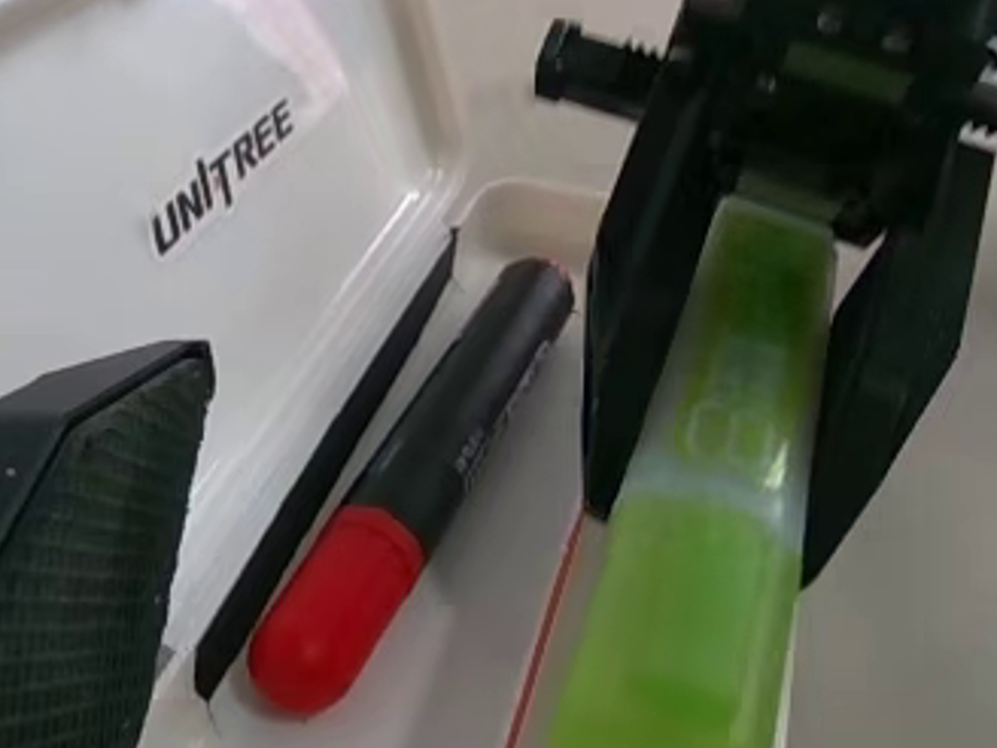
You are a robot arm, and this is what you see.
Q1. Find the depth of the lime-green marker seen at (673, 688). Give it in metres.
A1. 0.135

Q2. What's the 3D distance the red marker seen at (329, 615) to the lime-green marker seen at (673, 688) in metres?
A2. 0.079

Q3. The red marker seen at (329, 615) width in metres?
A3. 0.019

Q4. what depth is the red marker seen at (329, 615) at
Give it in metres.
A4. 0.196

